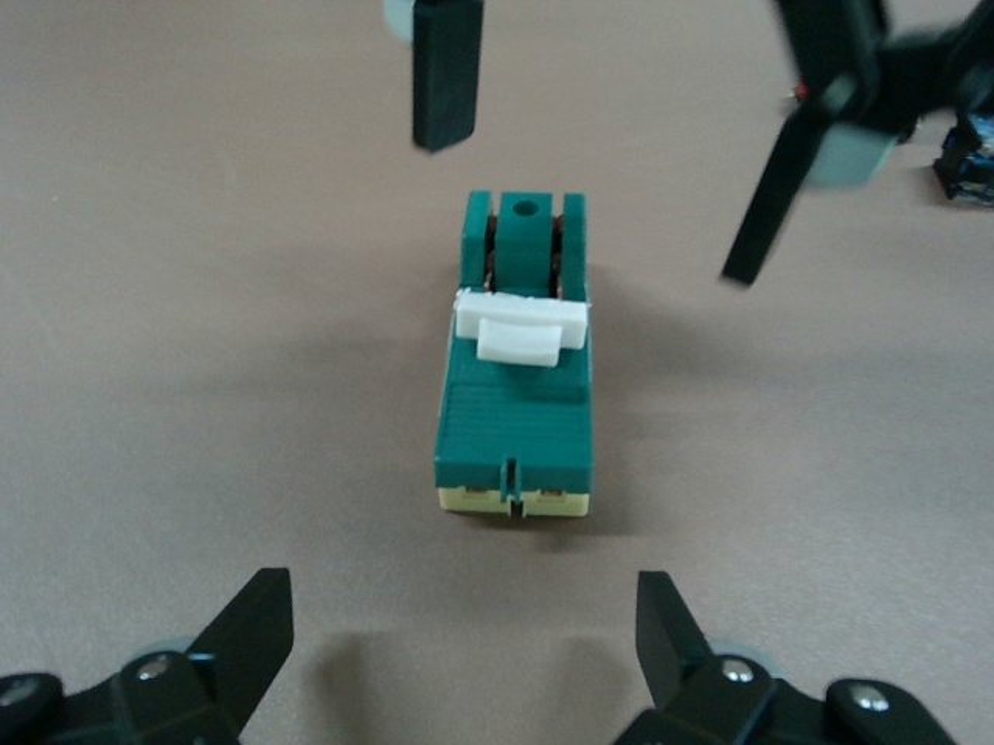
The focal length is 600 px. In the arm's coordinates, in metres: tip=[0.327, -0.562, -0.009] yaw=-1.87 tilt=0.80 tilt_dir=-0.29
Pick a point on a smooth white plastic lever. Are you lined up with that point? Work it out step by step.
Smooth white plastic lever: at (522, 325)
Going straight down, the gripper lands at: (464, 607)
Offset right in the image ≈ 0.017 m
Offset up in the image ≈ 0.063 m
Image right, in the arm's axes = (cos(yaw), sin(yaw)) = (cos(-1.87), sin(-1.87)) = (-0.295, -0.956)
Image up, in the arm's axes = (-sin(yaw), cos(yaw)) = (0.956, -0.295)
Move = offset right × image right + offset up × image up = 0.017 × (-0.295, -0.956) + 0.063 × (0.956, -0.295) = (0.055, -0.035) m
Target = tip + move = (0.327, -0.562) + (0.055, -0.035) = (0.382, -0.597) m
Distance to move = √(0.055² + (-0.035)²) = 0.065 m
Lined up (within 0.02 m)? 0.065 ≥ 0.02, so no
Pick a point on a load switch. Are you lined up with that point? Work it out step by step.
Load switch: at (514, 373)
Going straight down, the gripper lands at: (464, 607)
Offset right in the image ≈ 0.015 m
Offset up in the image ≈ 0.057 m
Image right, in the arm's axes = (cos(yaw), sin(yaw)) = (cos(-1.87), sin(-1.87)) = (-0.295, -0.956)
Image up, in the arm's axes = (-sin(yaw), cos(yaw)) = (0.956, -0.295)
Move = offset right × image right + offset up × image up = 0.015 × (-0.295, -0.956) + 0.057 × (0.956, -0.295) = (0.050, -0.031) m
Target = tip + move = (0.327, -0.562) + (0.050, -0.031) = (0.377, -0.593) m
Distance to move = √(0.050² + (-0.031)²) = 0.059 m
Lined up (within 0.02 m)? 0.059 ≥ 0.02, so no
